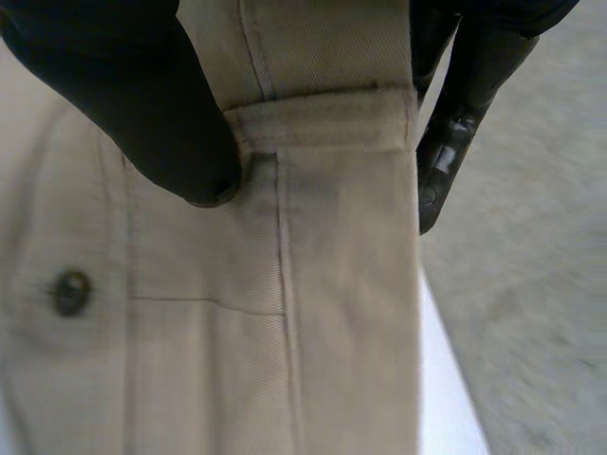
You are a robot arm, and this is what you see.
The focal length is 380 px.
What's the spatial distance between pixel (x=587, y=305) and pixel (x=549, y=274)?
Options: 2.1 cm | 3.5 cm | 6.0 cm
6.0 cm
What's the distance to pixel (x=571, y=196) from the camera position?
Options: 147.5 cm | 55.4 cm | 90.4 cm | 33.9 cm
55.4 cm
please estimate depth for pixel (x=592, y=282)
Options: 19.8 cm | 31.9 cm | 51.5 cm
51.5 cm
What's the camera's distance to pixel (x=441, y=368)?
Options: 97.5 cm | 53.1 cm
53.1 cm
